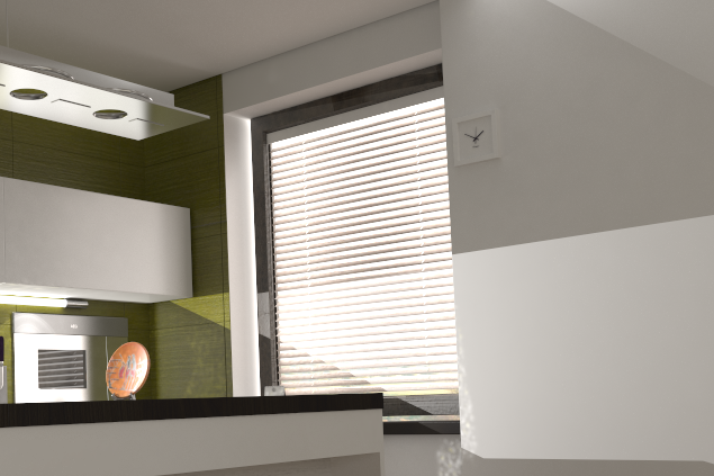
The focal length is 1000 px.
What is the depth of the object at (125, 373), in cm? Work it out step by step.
Edges: (126, 342), (126, 397)
Actual size ≈ 17.6 cm
Size in the image = 397 - 342 = 55 px
Depth = focal length · actual size / size in the image = 1000 · 17.6 / 55 = 320.0 cm
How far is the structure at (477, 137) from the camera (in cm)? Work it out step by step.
Edges: (493, 108), (493, 159)
Actual size ≈ 18.6 cm
Size in the image = 159 - 108 = 51 px
Depth = focal length · actual size / size in the image = 1000 · 18.6 / 51 = 364.7 cm
